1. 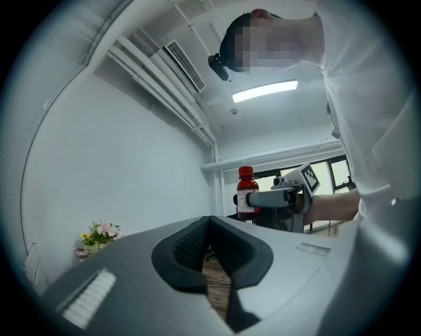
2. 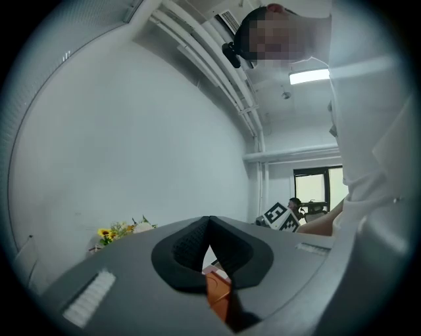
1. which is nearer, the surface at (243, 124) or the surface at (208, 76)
The surface at (208, 76) is nearer the lens.
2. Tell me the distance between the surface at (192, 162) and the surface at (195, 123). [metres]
0.47 meters or so.
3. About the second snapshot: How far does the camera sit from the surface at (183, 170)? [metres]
The camera is 0.93 meters from the surface at (183, 170).
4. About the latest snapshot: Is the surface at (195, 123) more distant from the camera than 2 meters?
No.
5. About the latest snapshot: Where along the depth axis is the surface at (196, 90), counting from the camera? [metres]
Maybe 1.13 meters.
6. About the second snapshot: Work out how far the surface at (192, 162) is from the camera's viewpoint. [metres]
Around 1.03 meters.
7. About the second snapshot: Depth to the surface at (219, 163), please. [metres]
That's 1.44 meters.
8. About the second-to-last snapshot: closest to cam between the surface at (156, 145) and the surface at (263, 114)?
That would be the surface at (156, 145).
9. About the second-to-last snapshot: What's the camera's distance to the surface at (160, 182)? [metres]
The depth is 1.37 meters.
